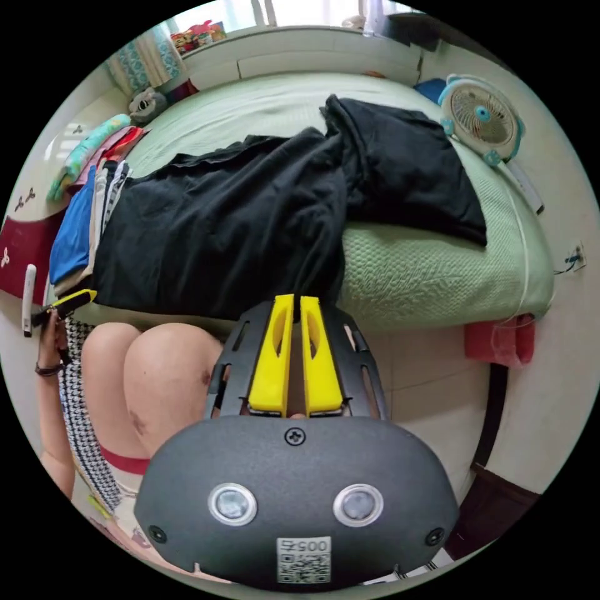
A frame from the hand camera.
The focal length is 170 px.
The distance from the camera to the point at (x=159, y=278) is 20.9 centimeters.
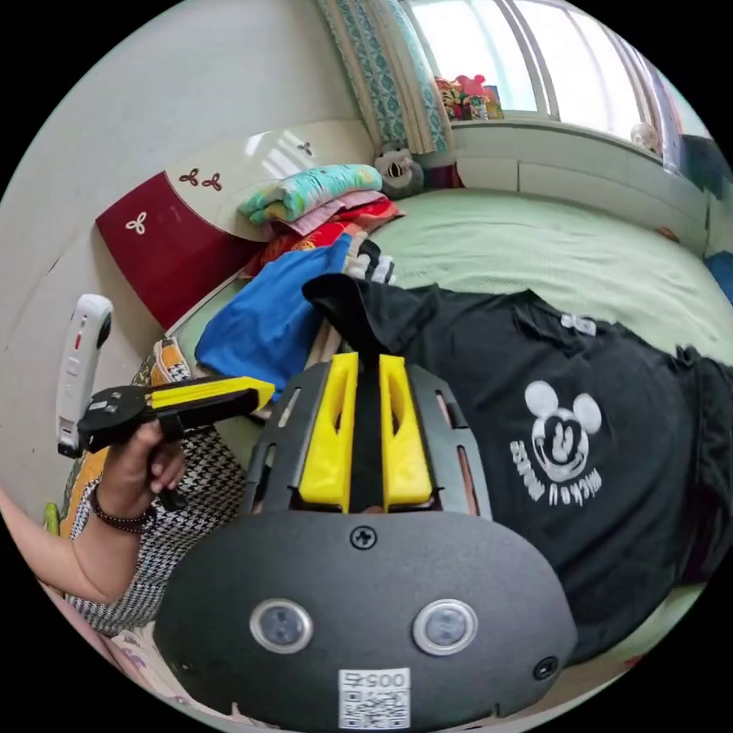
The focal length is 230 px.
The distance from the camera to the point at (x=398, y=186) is 106.6 centimeters.
